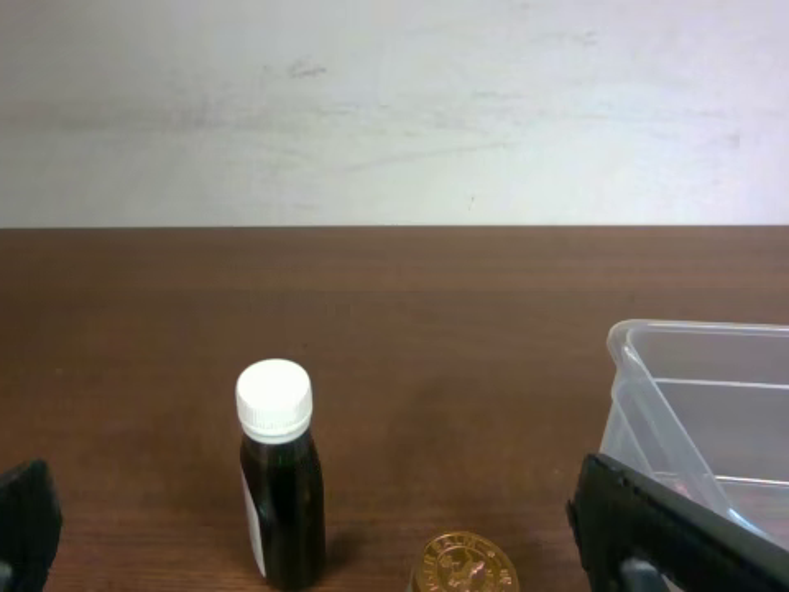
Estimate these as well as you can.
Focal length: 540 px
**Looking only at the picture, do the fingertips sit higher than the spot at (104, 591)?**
Yes.

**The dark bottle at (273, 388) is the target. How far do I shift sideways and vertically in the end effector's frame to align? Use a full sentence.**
The alignment correction needed for the dark bottle at (273, 388) in the gripper's own frame is 0.018 m left and 0.051 m down.

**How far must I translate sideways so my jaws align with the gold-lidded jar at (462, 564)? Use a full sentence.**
The left-right offset of the gold-lidded jar at (462, 564) with respect to the end effector is 0.056 m right.

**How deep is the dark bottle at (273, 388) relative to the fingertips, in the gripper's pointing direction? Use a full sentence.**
Measured along the approach axis, the fingertips are short of the dark bottle at (273, 388) by 0.100 m.

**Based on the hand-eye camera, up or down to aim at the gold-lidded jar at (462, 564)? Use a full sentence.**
To face the gold-lidded jar at (462, 564) head-on, the arm should shift in its camera frame down.

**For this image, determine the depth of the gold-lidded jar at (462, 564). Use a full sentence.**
From where the picture was taken, the gold-lidded jar at (462, 564) is about 0.205 m away.

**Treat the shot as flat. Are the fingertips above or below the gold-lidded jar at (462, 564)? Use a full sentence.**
In the shot, the fingertips are above the gold-lidded jar at (462, 564).

